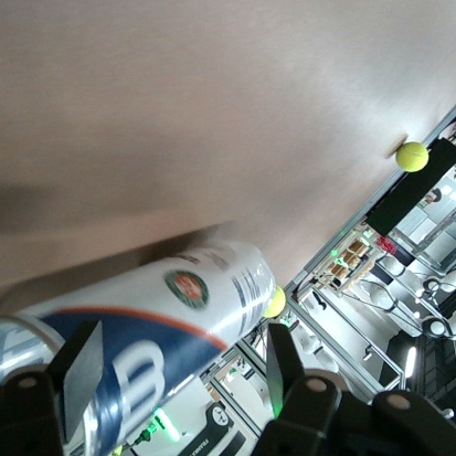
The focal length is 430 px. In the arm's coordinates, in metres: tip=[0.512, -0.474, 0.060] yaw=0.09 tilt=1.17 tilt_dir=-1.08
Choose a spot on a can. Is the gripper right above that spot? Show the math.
Can: pixel (186, 296)
Spot straight below the gripper: (80, 238)
Error right in the image ≈ 0.023 m
Error up in the image ≈ -0.049 m
Image right, in the arm's axes = (cos(yaw), sin(yaw)) = (cos(0.09), sin(0.09)) = (0.996, 0.090)
Image up, in the arm's axes = (-sin(yaw), cos(yaw)) = (-0.090, 0.996)
Move = error right × image right + error up × image up = 0.023 × (0.996, 0.090) + (-0.049) × (-0.090, 0.996) = (0.027, -0.047) m
Target = tip + move = (0.512, -0.474) + (0.027, -0.047) = (0.539, -0.521) m
Length of the move = √(0.027² + (-0.047)²) = 0.054 m
Lined up (within 0.02 m)? 0.054 ≥ 0.02, so no
